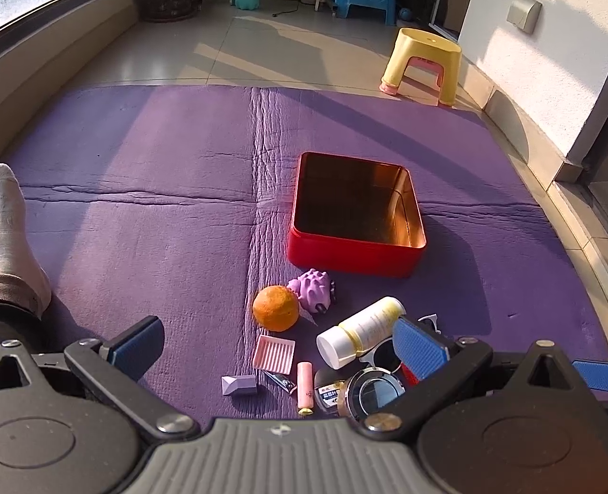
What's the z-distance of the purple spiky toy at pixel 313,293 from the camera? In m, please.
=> 0.426
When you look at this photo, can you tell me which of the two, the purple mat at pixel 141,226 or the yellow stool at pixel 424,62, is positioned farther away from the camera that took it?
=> yellow stool
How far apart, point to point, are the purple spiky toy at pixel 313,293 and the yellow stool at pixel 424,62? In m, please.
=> 0.805
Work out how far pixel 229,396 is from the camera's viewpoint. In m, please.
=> 0.368
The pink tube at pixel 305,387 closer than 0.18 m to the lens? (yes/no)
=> No.
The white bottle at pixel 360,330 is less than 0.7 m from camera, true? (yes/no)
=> Yes.
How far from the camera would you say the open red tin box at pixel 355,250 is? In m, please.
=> 0.457
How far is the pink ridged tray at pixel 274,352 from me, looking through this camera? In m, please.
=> 0.411
